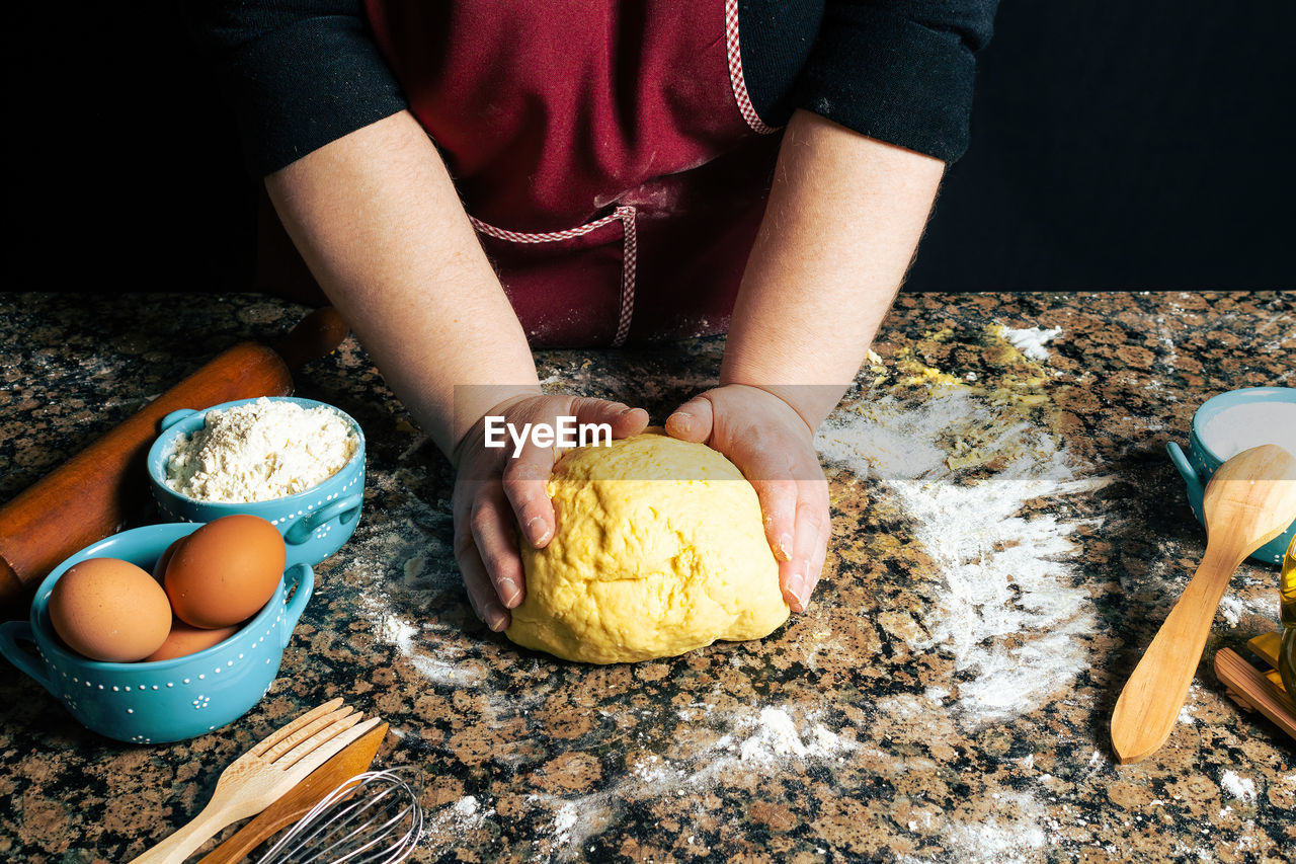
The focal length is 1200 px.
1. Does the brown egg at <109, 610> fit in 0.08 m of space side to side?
Yes.
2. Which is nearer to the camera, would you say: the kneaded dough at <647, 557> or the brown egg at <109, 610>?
The brown egg.
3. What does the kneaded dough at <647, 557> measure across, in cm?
13.6 cm.
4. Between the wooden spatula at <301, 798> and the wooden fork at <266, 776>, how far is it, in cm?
2.0 cm.
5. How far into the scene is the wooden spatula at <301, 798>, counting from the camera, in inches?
21.6 in.
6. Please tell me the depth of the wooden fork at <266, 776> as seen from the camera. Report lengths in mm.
552 mm.
